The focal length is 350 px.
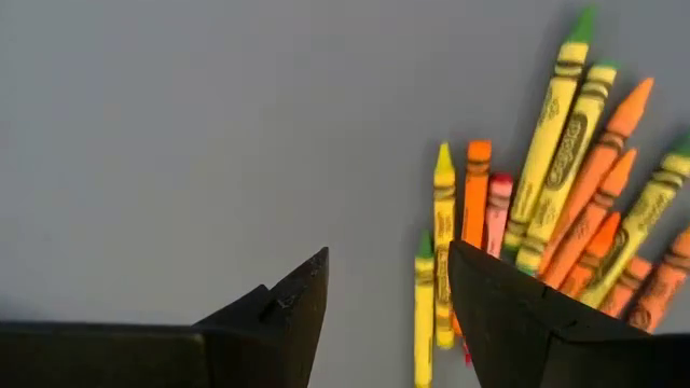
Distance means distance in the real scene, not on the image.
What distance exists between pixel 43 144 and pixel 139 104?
6.0cm

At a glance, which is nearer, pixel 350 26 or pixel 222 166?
pixel 350 26

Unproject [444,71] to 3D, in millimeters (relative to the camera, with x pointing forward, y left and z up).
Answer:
(136, -38, 49)

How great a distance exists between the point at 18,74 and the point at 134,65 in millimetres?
62

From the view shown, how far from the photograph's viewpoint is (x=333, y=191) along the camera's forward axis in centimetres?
15.6

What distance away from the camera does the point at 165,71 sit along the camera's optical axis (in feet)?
0.503

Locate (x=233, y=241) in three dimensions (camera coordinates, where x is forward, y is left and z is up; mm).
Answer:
(170, 56, -22)

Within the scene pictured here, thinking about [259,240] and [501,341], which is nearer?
[501,341]

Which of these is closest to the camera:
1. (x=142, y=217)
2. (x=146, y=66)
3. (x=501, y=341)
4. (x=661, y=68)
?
(x=501, y=341)

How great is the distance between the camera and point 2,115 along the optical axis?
0.172 m

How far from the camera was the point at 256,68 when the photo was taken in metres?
0.147

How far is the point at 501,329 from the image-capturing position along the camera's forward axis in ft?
0.235

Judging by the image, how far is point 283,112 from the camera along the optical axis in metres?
0.150

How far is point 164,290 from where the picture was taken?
18.4cm

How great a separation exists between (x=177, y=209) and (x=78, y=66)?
0.079m

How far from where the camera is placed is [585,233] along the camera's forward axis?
0.137 metres

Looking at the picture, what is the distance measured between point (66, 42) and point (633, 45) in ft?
0.767

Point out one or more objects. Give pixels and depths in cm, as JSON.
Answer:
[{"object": "crayons", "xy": [539, 237], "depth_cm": 13.7}]
